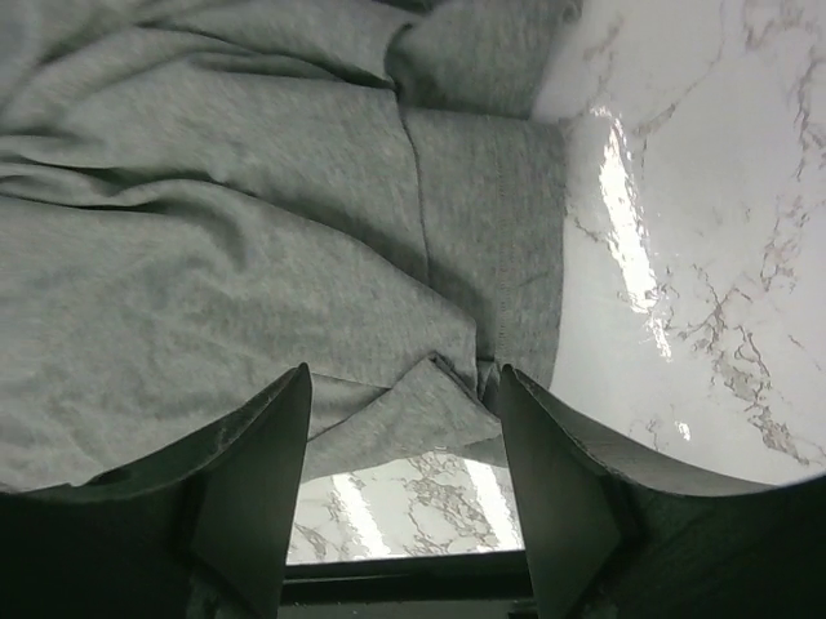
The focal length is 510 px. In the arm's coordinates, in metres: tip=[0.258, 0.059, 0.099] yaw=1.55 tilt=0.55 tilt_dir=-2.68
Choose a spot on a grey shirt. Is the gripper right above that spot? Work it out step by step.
Grey shirt: pixel (232, 232)
Where the gripper would land: (457, 287)
Offset right in the picture ≈ -0.102 m
Offset up in the picture ≈ 0.022 m
Picture right, in the arm's axes = (cos(yaw), sin(yaw)) = (cos(1.55), sin(1.55)) = (0.021, 1.000)
Picture up, in the arm's axes = (-sin(yaw), cos(yaw)) = (-1.000, 0.021)
Move = offset right * picture right + offset up * picture up = -0.102 * (0.021, 1.000) + 0.022 * (-1.000, 0.021) = (-0.024, -0.102) m
New position = tip + move = (0.258, 0.059) + (-0.024, -0.102) = (0.234, -0.043) m
Length of the move = sqrt((-0.024)^2 + (-0.102)^2) = 0.105 m
Lined up (within 0.02 m)? 0.105 >= 0.02, so no
